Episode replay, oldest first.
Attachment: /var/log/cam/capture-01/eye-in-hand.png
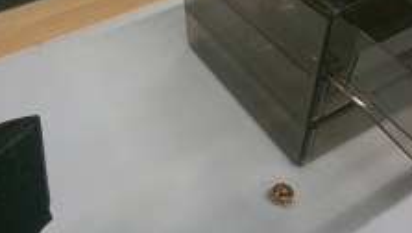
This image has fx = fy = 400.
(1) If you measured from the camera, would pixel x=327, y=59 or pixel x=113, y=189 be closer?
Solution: pixel x=327, y=59
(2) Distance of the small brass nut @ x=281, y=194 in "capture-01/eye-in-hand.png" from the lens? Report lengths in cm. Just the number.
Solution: 21.7
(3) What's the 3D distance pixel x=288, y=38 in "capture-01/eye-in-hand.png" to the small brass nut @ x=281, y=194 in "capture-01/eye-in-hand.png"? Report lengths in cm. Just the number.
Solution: 8.5
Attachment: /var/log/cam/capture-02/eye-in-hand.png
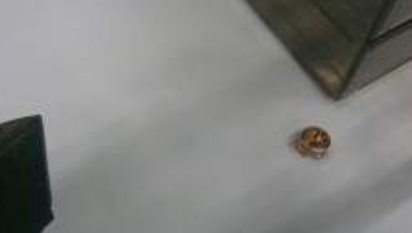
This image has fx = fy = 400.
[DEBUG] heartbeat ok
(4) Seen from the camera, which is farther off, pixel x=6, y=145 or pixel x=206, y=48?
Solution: pixel x=206, y=48
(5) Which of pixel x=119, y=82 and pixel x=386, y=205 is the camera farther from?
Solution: pixel x=119, y=82
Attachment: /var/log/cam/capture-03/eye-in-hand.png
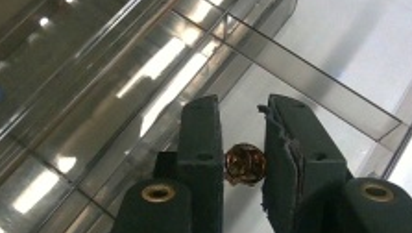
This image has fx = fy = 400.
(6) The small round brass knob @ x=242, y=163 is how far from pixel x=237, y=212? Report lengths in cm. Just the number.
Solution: 10.5
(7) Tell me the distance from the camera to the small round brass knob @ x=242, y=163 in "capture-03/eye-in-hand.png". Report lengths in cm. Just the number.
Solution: 9.5
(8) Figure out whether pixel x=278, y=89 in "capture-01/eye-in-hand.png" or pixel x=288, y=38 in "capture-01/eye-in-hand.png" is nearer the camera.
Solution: pixel x=288, y=38 in "capture-01/eye-in-hand.png"
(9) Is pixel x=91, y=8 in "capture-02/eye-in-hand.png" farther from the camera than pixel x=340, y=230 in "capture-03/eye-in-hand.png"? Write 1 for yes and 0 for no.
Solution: 1
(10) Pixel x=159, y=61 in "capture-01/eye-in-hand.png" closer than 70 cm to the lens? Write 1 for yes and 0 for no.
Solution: 1
